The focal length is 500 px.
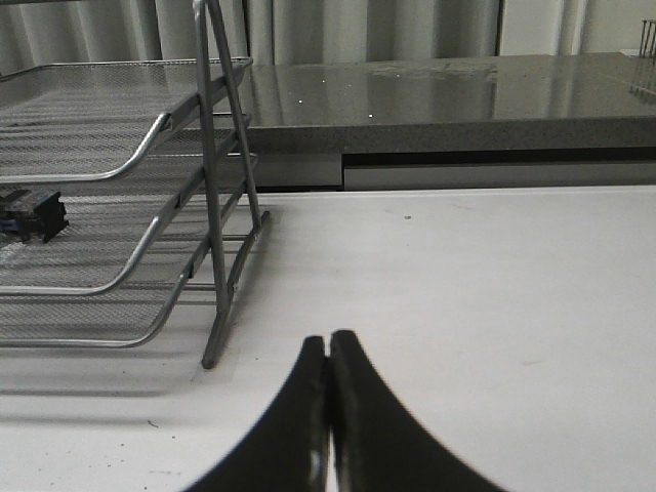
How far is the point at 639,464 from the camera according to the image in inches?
11.78

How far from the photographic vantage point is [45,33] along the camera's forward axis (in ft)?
4.308

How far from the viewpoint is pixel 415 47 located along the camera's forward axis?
129.1cm

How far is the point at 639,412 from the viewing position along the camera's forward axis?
0.334 meters

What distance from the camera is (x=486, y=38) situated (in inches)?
49.05

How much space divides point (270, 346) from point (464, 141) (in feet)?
1.278

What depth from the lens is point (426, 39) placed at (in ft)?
4.148

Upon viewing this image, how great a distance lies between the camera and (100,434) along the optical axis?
1.112 feet

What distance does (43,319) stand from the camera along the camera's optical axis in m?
0.439

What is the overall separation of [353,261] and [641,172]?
41.6cm

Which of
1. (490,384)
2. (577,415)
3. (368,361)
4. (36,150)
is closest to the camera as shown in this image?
(368,361)

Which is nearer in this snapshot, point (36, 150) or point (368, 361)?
point (368, 361)

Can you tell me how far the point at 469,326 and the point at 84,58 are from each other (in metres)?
1.333

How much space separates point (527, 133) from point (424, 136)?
0.126m

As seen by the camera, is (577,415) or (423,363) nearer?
(577,415)

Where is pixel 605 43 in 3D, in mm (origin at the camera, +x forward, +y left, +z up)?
(1176, -648, 440)

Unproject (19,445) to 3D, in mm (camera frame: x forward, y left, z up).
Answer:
(333, 200, -138)

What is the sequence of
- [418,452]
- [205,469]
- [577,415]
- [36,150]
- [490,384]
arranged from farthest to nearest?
[36,150]
[490,384]
[577,415]
[205,469]
[418,452]

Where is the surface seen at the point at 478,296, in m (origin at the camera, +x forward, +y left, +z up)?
(0.461, -0.140, -0.057)

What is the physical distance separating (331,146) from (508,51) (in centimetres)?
77.5

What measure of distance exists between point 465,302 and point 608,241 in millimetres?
203

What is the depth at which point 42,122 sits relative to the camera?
0.510m

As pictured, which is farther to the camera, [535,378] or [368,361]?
[535,378]
